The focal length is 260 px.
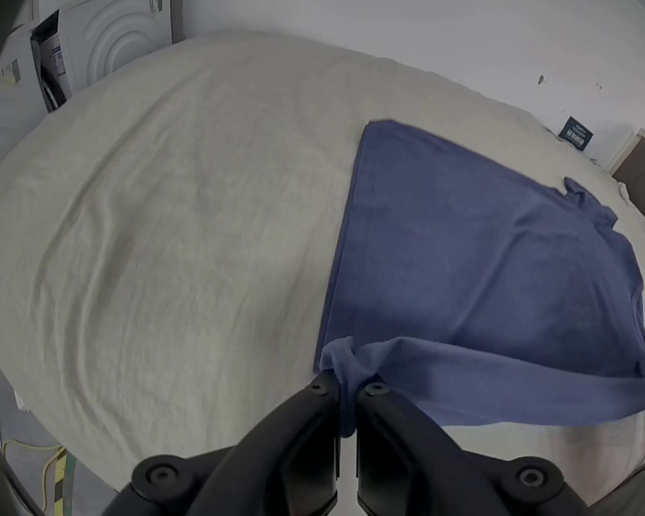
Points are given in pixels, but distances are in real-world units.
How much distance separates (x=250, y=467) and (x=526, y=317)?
0.290 m

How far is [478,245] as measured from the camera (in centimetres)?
25.8

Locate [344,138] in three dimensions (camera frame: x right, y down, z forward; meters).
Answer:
(0.027, -0.164, 0.329)

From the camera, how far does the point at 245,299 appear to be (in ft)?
0.647

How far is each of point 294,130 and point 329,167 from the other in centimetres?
8.8

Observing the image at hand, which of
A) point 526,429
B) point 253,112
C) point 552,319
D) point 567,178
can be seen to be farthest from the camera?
point 567,178

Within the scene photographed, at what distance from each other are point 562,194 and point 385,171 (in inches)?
16.50

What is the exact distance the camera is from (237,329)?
0.184 m

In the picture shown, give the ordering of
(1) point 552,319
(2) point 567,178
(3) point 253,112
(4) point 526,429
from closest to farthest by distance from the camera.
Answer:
(4) point 526,429 < (1) point 552,319 < (3) point 253,112 < (2) point 567,178

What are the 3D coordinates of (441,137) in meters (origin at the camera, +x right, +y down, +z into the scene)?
(0.194, -0.202, 0.368)

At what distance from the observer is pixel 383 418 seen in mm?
69

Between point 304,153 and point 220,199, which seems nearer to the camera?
point 220,199

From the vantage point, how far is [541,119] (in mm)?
721

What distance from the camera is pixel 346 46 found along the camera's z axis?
0.786m

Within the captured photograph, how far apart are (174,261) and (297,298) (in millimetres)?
114

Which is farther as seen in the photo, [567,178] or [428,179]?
[567,178]

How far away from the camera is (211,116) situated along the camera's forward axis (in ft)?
1.080

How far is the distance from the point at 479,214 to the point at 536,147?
48.3 centimetres

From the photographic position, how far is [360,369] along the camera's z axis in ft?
0.333

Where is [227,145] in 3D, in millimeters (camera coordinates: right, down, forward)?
(-122, -141, 295)

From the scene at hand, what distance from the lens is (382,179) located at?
290 millimetres

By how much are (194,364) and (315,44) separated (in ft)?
3.211

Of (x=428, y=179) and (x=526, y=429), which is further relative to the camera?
(x=428, y=179)
